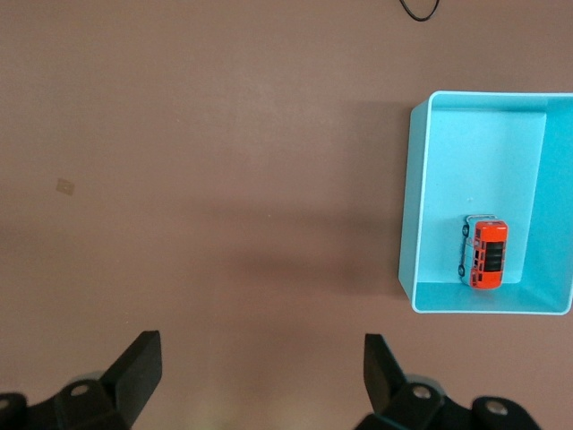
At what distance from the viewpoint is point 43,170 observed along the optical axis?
1.927ft

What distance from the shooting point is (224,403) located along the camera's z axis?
0.663 m

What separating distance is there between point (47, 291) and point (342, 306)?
0.537m

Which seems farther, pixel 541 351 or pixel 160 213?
pixel 541 351

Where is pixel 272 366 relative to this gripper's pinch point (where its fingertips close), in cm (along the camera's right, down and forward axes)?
(-2.0, 22.3, 48.4)

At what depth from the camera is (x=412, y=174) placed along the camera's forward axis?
53.7cm

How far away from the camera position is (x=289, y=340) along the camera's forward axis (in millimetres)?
638

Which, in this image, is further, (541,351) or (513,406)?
(541,351)

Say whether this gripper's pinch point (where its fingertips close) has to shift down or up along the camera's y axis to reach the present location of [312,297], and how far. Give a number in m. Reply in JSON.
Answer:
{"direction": "down", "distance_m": 0.087}

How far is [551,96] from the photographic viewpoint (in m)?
0.476

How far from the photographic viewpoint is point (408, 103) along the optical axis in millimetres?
565

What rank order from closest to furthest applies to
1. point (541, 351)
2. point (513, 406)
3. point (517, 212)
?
point (513, 406)
point (517, 212)
point (541, 351)

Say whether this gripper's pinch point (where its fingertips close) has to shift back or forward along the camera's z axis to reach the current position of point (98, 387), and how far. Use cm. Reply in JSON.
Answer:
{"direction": "back", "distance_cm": 5.4}

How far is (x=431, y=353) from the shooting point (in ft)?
2.104

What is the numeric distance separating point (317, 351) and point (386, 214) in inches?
11.13

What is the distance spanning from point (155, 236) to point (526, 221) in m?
0.647

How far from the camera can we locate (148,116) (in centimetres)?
57.1

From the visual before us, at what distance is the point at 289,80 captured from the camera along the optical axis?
0.560 meters

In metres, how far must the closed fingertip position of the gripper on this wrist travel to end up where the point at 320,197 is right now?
0.443

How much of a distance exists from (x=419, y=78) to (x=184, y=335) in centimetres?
60.5

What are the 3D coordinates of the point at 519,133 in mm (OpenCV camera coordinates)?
(384, -139, 570)

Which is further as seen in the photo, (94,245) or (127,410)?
(94,245)

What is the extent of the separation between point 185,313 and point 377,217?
385 millimetres

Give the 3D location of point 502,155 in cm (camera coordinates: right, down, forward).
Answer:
(35.9, -10.2, 57.7)

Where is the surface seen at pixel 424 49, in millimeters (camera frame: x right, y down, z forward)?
(218, -267, 550)

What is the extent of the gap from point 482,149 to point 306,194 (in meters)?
0.303

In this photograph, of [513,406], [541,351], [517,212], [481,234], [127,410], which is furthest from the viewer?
[541,351]
